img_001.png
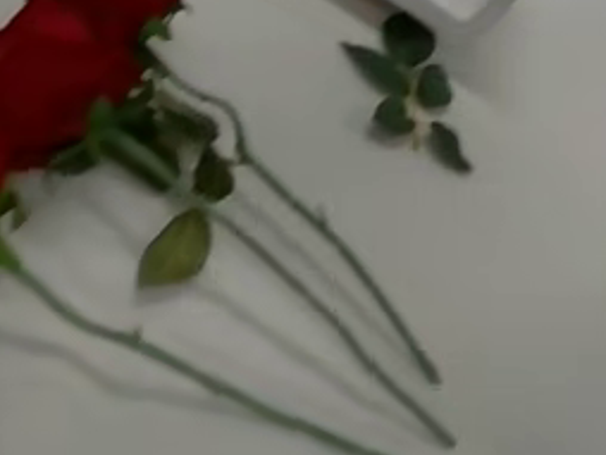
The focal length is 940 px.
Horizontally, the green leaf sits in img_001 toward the left.
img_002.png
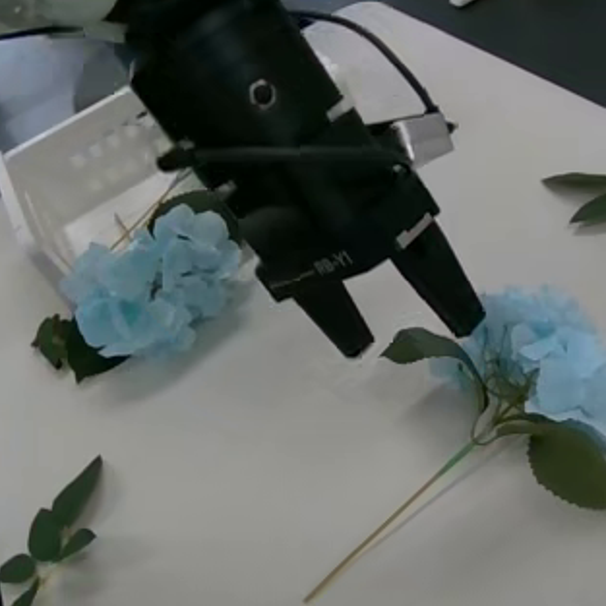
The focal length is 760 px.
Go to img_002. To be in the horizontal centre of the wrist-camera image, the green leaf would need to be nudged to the right.
